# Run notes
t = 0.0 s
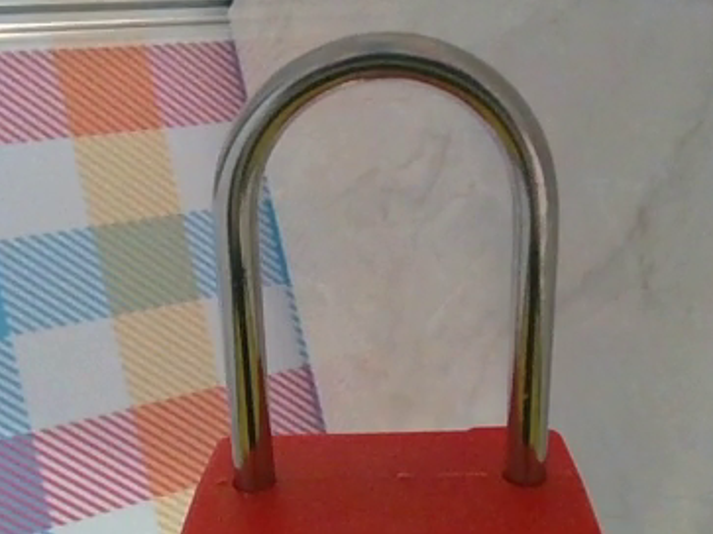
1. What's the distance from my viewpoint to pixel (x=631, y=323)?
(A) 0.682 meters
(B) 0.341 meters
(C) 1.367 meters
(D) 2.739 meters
B
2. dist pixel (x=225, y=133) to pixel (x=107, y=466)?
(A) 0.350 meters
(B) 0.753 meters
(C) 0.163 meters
A
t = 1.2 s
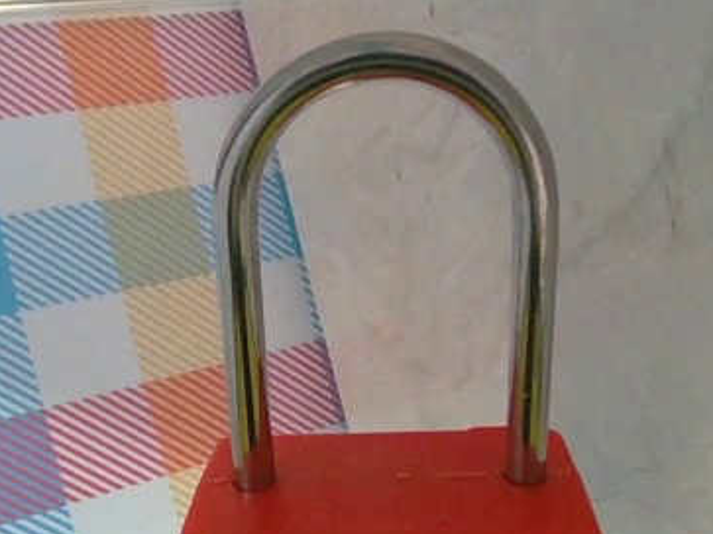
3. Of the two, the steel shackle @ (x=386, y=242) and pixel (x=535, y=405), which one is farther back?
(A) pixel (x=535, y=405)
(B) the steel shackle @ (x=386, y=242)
B
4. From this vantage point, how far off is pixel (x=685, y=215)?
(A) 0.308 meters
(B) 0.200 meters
A
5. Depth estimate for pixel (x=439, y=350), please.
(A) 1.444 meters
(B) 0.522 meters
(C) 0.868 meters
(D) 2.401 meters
B
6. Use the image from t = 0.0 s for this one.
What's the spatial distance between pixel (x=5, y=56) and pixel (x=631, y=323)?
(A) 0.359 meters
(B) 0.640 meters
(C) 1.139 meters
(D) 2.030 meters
B
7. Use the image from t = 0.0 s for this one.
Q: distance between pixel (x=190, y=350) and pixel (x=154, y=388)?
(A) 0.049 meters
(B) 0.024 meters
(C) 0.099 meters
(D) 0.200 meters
A
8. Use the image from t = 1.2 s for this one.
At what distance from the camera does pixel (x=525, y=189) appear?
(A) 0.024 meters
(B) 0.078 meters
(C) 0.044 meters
B
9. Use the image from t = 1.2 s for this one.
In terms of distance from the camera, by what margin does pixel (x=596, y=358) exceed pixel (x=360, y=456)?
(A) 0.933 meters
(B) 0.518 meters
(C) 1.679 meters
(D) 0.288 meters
D
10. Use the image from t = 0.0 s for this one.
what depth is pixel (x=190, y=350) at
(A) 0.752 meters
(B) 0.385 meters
A
